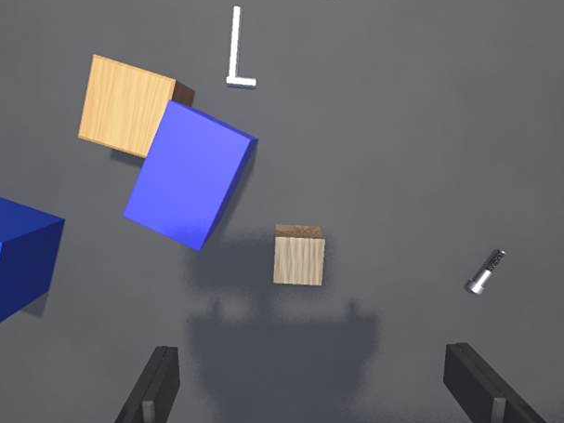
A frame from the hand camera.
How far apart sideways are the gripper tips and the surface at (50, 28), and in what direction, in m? left 0.123m
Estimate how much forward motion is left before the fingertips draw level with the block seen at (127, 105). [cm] 7.1cm
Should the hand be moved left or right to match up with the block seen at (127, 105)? left
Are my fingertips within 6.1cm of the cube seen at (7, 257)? no
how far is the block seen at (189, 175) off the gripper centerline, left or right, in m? left 0.043m
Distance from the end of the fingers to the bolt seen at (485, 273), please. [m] 0.146m
